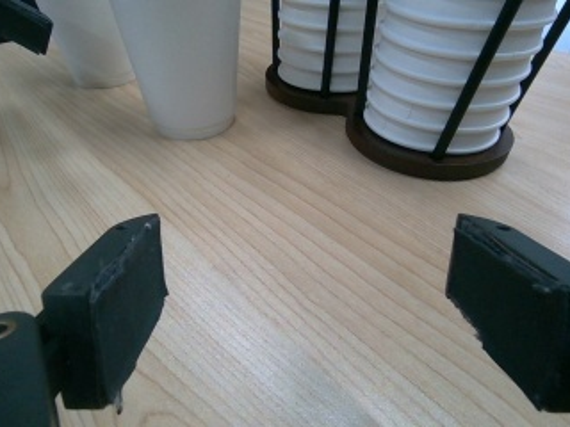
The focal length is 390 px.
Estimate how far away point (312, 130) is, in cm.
27.8
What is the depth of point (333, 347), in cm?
15.1
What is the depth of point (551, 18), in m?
0.19
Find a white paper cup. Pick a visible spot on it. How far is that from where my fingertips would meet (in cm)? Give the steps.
Where the fingertips would meet: at (302, 235), depth ~ 11.2 cm
White paper cup: at (179, 32), depth ~ 21.8 cm
Ahead = object depth - fingertip depth = 21.8 - 11.2 = 10.6 cm
Right of the fingertips ~ -6.1 cm
Down from the fingertips ~ -10.9 cm
Distance = sqrt(ahead**2 + right**2 + down**2) = sqrt(10.6**2 + (-6.1)**2 + (-10.9)**2) = 16.4 cm
